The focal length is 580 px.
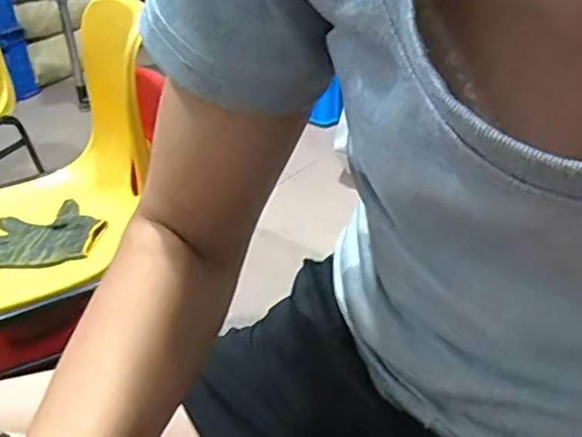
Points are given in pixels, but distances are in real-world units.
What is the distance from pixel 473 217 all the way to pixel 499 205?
0.052ft

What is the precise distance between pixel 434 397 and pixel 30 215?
0.766 meters

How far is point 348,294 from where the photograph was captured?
0.351 meters

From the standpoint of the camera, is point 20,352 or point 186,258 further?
point 20,352

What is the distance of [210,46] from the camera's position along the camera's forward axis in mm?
225

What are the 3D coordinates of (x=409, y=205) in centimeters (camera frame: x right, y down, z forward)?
(4.1, -0.5, 20.4)

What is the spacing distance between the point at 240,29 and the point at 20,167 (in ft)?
5.506

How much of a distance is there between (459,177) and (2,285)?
70.5 cm

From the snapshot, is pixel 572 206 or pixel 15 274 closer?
pixel 572 206

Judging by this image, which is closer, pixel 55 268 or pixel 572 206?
pixel 572 206

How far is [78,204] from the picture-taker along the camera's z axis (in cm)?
87.5

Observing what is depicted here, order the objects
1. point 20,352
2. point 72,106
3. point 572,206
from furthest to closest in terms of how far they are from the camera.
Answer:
point 72,106 > point 20,352 > point 572,206

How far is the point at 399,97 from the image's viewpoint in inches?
6.70

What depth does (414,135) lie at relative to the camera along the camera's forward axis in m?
0.170

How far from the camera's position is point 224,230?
0.293m

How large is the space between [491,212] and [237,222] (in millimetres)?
159

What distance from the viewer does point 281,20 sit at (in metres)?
0.214

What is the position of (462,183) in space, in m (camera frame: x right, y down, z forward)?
(0.047, -0.010, 0.162)

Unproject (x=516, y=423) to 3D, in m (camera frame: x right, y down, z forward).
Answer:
(0.103, 0.094, 0.271)

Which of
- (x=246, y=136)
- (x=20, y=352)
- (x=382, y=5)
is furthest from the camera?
(x=20, y=352)

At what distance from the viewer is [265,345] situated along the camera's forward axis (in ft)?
1.452

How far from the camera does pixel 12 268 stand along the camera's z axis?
76.2cm

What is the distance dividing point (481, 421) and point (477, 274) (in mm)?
117
